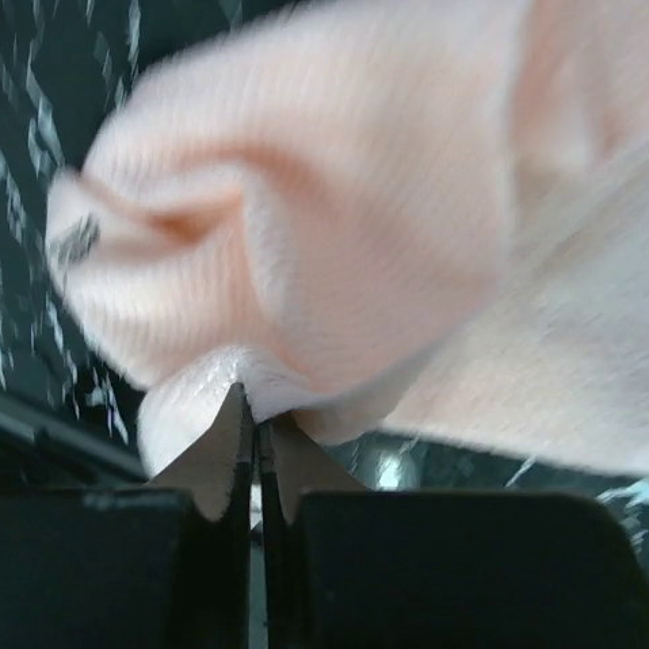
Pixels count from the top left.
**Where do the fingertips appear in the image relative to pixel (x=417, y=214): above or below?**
Below.

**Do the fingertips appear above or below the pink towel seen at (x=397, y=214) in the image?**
Below.

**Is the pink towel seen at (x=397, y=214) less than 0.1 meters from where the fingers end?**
Yep.

